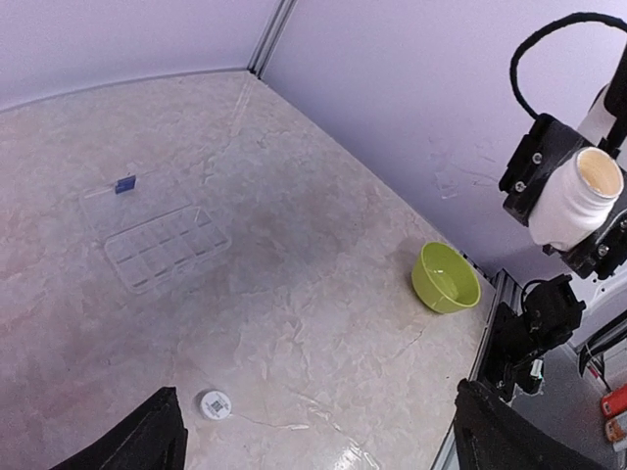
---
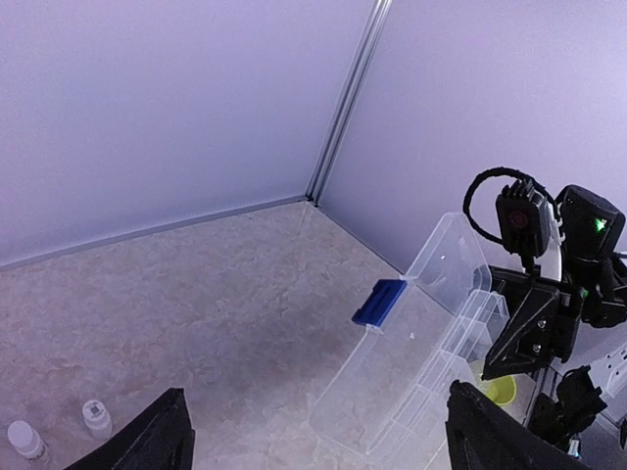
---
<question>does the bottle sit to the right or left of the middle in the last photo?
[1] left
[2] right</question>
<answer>1</answer>
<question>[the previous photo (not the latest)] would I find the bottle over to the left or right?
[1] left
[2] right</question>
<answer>2</answer>
